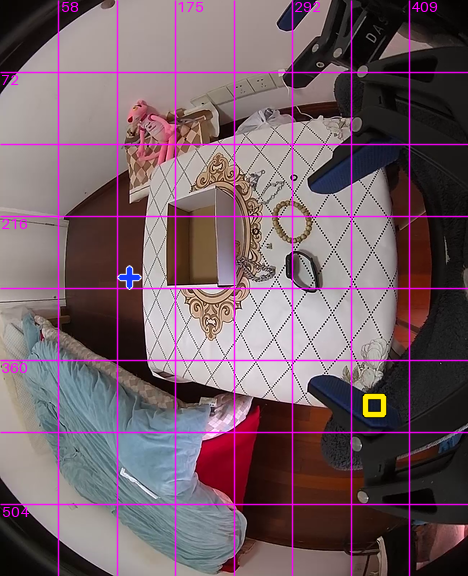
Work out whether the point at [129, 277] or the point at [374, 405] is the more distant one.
My answer is the point at [129, 277].
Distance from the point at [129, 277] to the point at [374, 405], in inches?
Close to 56.2 inches.
